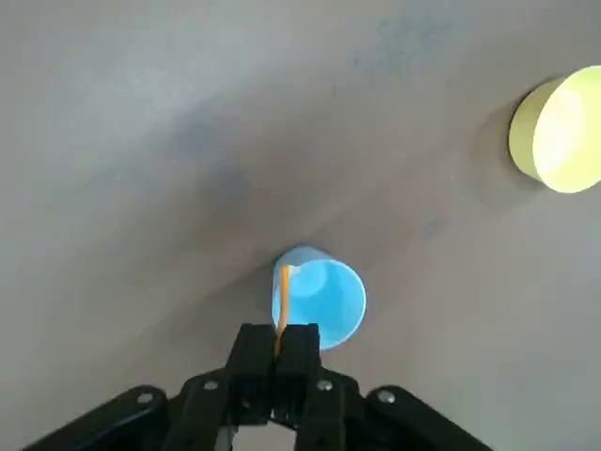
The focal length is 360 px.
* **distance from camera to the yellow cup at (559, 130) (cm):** 39.1
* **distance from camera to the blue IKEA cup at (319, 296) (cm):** 36.5
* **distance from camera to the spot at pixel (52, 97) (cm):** 27.0
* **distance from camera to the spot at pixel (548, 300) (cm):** 47.0
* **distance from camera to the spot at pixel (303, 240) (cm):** 35.7
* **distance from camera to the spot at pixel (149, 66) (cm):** 28.0
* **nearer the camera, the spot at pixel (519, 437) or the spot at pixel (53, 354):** spot at pixel (53, 354)
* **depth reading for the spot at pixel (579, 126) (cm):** 39.2
